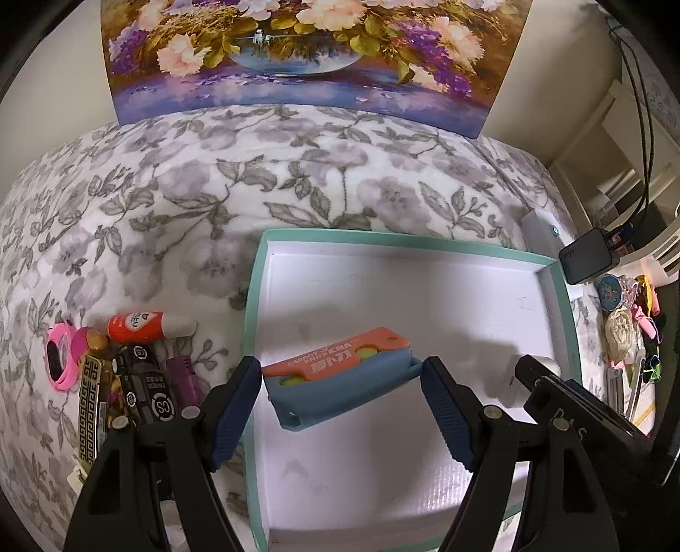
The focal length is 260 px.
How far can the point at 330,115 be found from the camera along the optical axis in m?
0.281

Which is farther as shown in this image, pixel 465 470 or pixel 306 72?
pixel 306 72

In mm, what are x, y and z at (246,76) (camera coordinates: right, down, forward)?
(-122, -285, 241)

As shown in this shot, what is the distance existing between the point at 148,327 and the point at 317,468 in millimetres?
152

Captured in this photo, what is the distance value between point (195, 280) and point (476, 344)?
0.765ft

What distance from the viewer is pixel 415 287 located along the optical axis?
0.202 metres

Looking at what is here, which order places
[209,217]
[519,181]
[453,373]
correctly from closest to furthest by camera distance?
[453,373] < [209,217] < [519,181]

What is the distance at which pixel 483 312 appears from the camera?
0.203 metres

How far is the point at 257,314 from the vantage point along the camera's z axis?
0.515 feet

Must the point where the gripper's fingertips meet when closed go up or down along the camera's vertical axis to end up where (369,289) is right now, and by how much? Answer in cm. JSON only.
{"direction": "up", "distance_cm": 3.6}

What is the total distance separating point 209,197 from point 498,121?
1.534 feet

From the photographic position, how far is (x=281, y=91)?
26.8 cm

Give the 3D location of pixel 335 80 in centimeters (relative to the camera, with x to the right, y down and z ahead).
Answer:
(-0.4, -27.4, 25.5)

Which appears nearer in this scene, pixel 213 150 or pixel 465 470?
pixel 465 470

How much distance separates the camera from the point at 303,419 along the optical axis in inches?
3.60

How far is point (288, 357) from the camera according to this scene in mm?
171

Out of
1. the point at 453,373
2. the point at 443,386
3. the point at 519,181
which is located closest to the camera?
the point at 443,386

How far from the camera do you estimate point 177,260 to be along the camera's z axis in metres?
0.186

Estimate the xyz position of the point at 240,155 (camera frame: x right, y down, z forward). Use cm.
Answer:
(-10.5, -14.5, 23.7)

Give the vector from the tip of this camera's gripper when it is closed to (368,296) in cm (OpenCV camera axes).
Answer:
(2.2, -3.2, 6.4)

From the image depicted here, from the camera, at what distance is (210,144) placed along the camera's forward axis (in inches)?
9.44

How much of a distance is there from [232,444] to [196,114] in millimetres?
393

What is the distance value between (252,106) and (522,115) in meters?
0.450

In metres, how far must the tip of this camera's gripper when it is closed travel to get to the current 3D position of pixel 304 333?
0.054

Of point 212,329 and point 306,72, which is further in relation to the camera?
point 306,72

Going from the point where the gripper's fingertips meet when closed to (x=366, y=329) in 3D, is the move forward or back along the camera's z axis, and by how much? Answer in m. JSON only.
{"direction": "forward", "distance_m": 0.054}

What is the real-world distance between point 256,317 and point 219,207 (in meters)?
0.119
